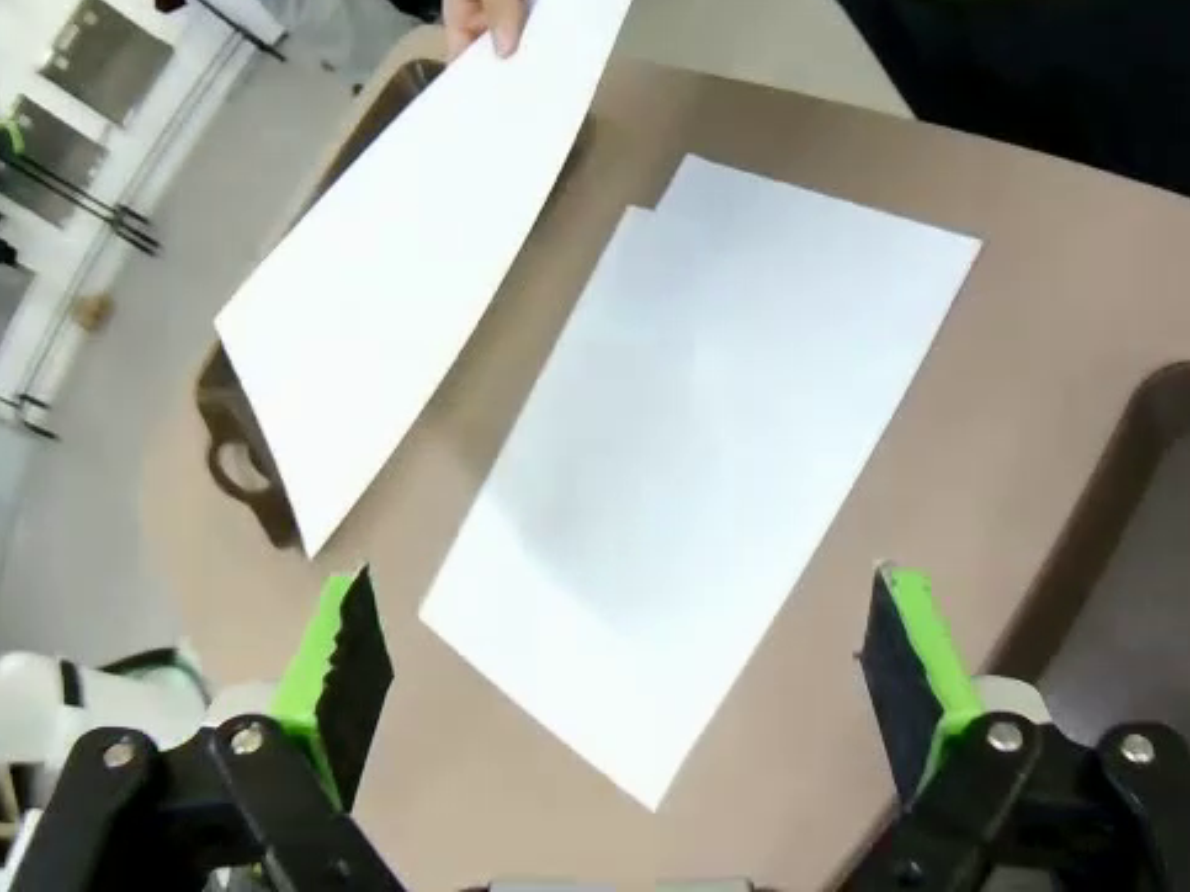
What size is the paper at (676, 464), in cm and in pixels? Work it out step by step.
Real span ≈ 32.7 cm
Endpoints: (537, 721), (823, 197)
Apparent span = √((823 - 537)² + (721 - 197)²) = 597 px
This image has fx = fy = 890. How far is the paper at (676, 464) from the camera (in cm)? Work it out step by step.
Depth = focal length × real span / apparent span = 890 × 32.7 / 597 = 48.7 cm
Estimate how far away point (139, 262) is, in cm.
363.4
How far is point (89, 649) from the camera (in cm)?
256.4
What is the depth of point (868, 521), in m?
0.390
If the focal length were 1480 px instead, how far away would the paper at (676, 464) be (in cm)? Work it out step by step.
Depth = focal length × real span / apparent span = 1480 × 32.7 / 597 = 81.1 cm
